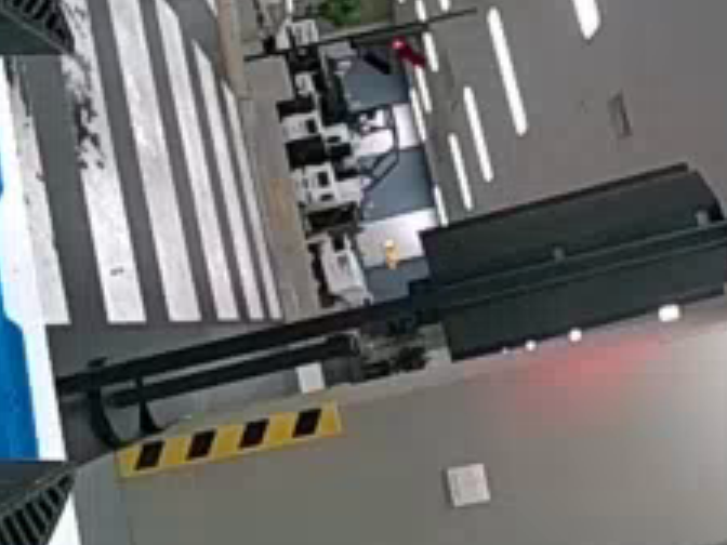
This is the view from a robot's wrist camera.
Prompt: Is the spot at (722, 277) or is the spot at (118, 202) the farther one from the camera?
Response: the spot at (118, 202)

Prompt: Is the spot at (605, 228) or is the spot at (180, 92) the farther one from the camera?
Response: the spot at (180, 92)

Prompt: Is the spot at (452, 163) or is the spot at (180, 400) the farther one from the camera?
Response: the spot at (452, 163)

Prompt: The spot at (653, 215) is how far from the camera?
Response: 1.74 m

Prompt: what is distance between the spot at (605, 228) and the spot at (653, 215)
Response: 0.12 m

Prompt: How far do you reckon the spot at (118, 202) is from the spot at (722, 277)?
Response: 2.34 m

